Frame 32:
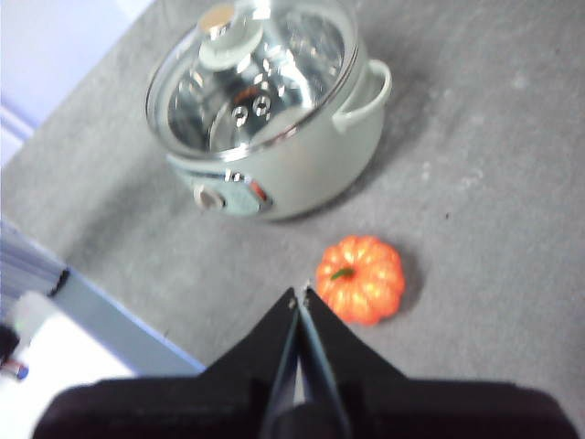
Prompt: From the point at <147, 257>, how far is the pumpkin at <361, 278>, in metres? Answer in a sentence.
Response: The segment joining the point at <147, 257> and the pumpkin at <361, 278> has a length of 0.31 m.

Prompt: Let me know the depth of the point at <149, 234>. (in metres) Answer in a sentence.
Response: From the viewpoint of this photo, the point at <149, 234> is 0.55 m away.

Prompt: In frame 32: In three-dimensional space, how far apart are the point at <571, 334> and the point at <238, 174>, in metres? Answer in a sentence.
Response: Measured in 3D, the distance from the point at <571, 334> to the point at <238, 174> is 0.31 m.

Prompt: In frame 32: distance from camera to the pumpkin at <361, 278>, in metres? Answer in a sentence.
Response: The image puts the pumpkin at <361, 278> at a depth of 0.36 m.

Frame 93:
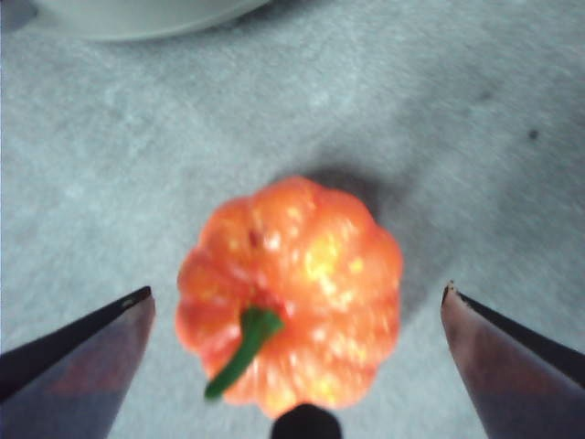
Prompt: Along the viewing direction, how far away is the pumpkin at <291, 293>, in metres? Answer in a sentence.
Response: From the lens, the pumpkin at <291, 293> is about 0.13 m away.

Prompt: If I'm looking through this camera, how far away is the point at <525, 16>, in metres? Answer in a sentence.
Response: The distance between the lens and the point at <525, 16> is 0.16 m.

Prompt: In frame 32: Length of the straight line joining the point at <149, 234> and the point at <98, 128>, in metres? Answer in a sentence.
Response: The Euclidean distance from the point at <149, 234> to the point at <98, 128> measures 0.29 m.

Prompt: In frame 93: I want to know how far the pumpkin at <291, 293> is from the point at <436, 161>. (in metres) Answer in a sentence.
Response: The actual distance between the pumpkin at <291, 293> and the point at <436, 161> is close to 0.09 m.

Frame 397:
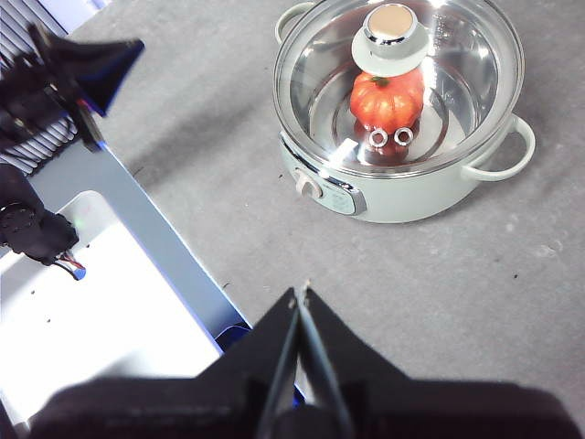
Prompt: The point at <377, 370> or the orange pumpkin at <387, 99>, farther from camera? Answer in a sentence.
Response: Between the point at <377, 370> and the orange pumpkin at <387, 99>, the object deeper in the scene is the orange pumpkin at <387, 99>.

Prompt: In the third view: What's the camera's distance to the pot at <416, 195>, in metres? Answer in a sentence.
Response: The range from the camera to the pot at <416, 195> is 0.40 m.

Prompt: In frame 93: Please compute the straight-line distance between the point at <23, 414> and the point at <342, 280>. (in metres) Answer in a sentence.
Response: Going straight from the point at <23, 414> to the point at <342, 280> covers 0.09 m.

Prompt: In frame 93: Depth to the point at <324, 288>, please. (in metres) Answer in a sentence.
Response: The point at <324, 288> appears at a camera distance of 0.13 m.

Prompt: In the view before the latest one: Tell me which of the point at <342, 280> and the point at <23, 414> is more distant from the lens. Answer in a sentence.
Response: Of the point at <342, 280> and the point at <23, 414>, the one with the larger depth is the point at <342, 280>.

